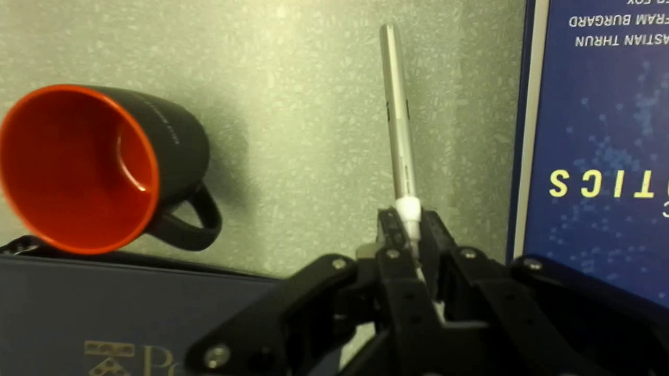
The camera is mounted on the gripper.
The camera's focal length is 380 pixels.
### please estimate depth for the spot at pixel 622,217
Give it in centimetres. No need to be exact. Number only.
22

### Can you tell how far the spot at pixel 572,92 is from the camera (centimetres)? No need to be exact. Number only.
21

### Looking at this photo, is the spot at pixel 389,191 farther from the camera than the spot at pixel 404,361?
yes

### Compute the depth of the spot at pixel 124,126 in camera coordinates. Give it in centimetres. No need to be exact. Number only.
27

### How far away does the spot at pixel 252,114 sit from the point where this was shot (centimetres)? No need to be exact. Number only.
26

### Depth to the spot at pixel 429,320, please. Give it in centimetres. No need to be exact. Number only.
9

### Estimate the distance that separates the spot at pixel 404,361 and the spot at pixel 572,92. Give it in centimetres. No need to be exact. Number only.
20

